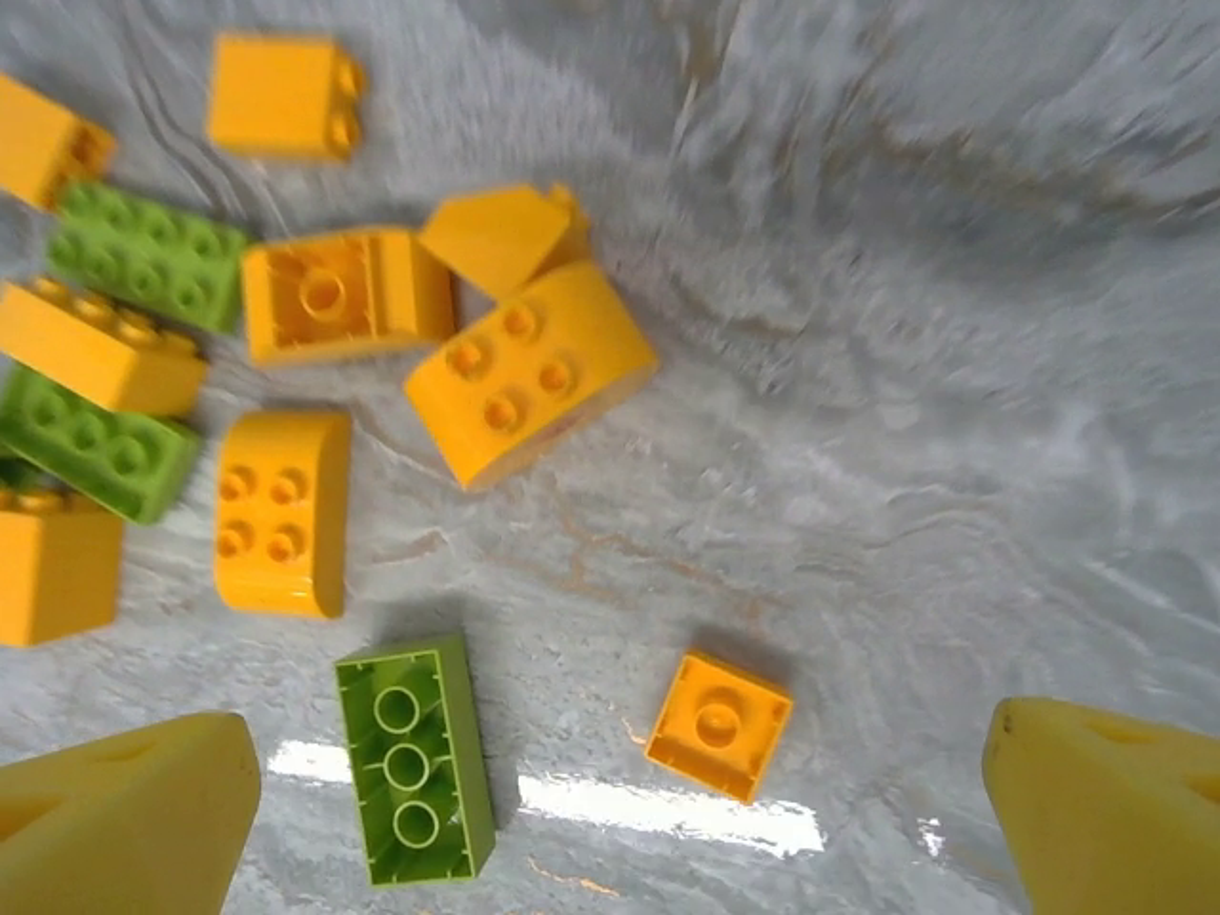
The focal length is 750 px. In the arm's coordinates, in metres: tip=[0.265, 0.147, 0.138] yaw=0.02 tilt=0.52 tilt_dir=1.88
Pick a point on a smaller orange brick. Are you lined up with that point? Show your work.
Smaller orange brick: pixel (721, 719)
Where the gripper would land: (688, 603)
Gap right in the picture ≈ 0.009 m
Gap up in the picture ≈ -0.031 m
Picture right, in the arm's axes = (cos(yaw), sin(yaw)) = (cos(0.02), sin(0.02)) = (1.000, 0.020)
Picture up, in the arm's axes = (-sin(yaw), cos(yaw)) = (-0.020, 1.000)
Move = gap right * picture right + gap up * picture up = 0.009 * (1.000, 0.020) + (-0.031) * (-0.020, 1.000) = (0.010, -0.031) m
New position = tip + move = (0.265, 0.147) + (0.010, -0.031) = (0.275, 0.116) m
Distance to move = sqrt(0.010^2 + (-0.031)^2) = 0.033 m
Lined up (within 0.02 m)? 0.033 >= 0.02, so no
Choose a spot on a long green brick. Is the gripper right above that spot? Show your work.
Long green brick: pixel (128, 462)
Where the gripper would land: (688, 603)
Gap right in the picture ≈ -0.171 m
Gap up in the picture ≈ 0.045 m
Picture right, in the arm's axes = (cos(yaw), sin(yaw)) = (cos(0.02), sin(0.02)) = (1.000, 0.020)
Picture up, in the arm's axes = (-sin(yaw), cos(yaw)) = (-0.020, 1.000)
Move = gap right * picture right + gap up * picture up = -0.171 * (1.000, 0.020) + 0.045 * (-0.020, 1.000) = (-0.172, 0.042) m
New position = tip + move = (0.265, 0.147) + (-0.172, 0.042) = (0.093, 0.189) m
Distance to move = sqrt((-0.172)^2 + 0.042^2) = 0.177 m
Lined up (within 0.02 m)? 0.177 >= 0.02, so no
